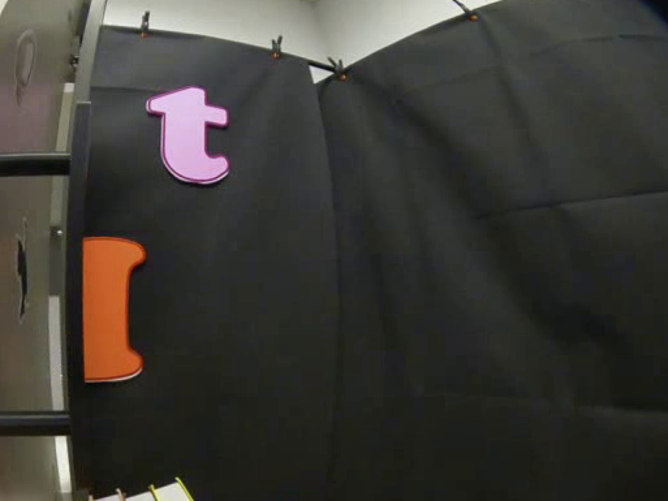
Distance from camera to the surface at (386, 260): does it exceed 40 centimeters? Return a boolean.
True
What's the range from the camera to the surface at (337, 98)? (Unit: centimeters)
Looks like 105.7 centimeters.
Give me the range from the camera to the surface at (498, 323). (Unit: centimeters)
The surface at (498, 323) sits about 68.9 centimeters away.
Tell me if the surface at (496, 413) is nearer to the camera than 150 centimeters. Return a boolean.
True
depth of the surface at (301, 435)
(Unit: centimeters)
The depth is 78.7 centimeters.
